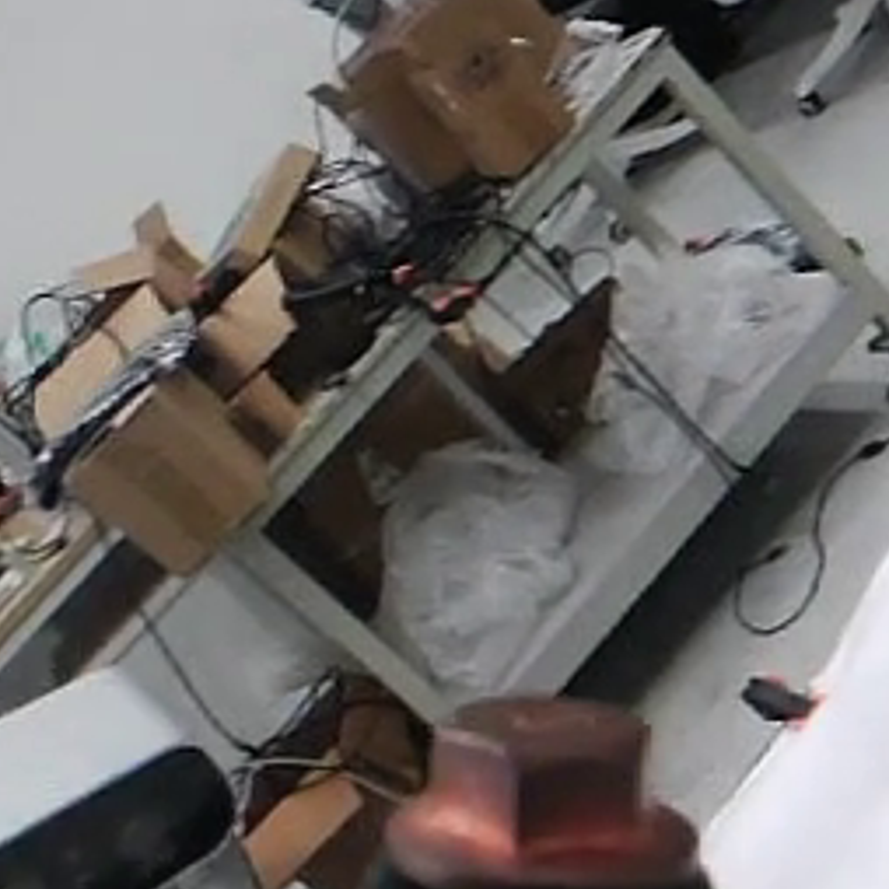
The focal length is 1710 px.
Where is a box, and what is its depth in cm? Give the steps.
Pixel: (173, 477)
Edge pixels: (117, 418), (228, 529)
Span in the image = sqrt((228 - 117)**2 + (529 - 418)**2) = 157 px
True span ~ 20.2 cm
Depth = focal length * true span / span in the image = 1710 * 20.2 / 157 = 220.0 cm
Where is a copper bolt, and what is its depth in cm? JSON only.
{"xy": [530, 810], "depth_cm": 9.6}
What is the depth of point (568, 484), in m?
2.694
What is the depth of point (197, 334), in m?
2.413
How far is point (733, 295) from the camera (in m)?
2.754
